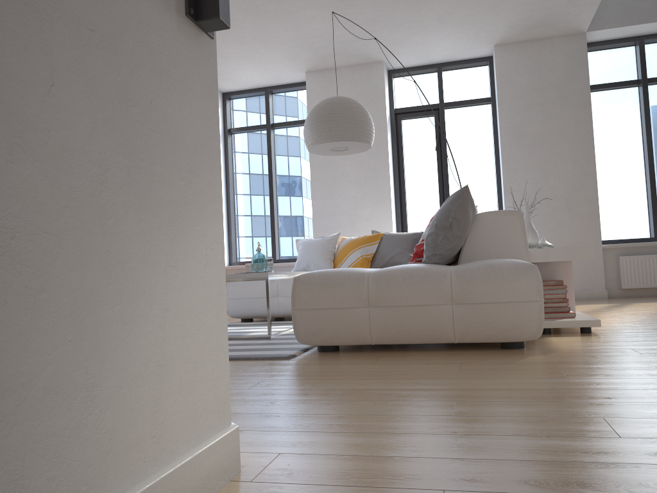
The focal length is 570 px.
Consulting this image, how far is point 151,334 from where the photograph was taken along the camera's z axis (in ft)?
3.00

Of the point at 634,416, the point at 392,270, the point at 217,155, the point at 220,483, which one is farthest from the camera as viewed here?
the point at 392,270

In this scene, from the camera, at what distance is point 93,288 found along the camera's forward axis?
0.78 meters

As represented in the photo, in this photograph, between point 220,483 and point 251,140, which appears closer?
point 220,483

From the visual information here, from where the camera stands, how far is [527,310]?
2.67 m

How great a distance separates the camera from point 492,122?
7.02m

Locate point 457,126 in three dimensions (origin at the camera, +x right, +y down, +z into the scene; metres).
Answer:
(1.62, -1.51, 7.18)

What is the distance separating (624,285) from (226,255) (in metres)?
4.85

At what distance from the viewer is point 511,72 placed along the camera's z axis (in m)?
6.59

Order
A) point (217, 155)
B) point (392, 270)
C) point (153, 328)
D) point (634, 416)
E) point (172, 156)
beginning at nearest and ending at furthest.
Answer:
point (153, 328) < point (172, 156) < point (217, 155) < point (634, 416) < point (392, 270)

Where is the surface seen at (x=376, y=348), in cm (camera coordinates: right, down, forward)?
(26, 55, 306)

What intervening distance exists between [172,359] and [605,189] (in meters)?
6.81

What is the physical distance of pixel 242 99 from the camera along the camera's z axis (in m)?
7.92

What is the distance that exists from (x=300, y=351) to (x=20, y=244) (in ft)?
7.94

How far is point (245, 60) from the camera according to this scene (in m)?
6.73

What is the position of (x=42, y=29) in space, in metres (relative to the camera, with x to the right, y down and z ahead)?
(-0.36, -0.27, 0.72)

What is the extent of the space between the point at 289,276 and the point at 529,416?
2771 millimetres

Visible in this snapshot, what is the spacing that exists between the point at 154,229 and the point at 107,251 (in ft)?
0.44

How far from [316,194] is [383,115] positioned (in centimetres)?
127

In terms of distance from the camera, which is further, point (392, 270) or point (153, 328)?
point (392, 270)

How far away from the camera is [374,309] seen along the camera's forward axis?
2863 mm

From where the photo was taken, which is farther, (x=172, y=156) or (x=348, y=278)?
(x=348, y=278)

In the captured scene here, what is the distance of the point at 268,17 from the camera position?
18.6 feet
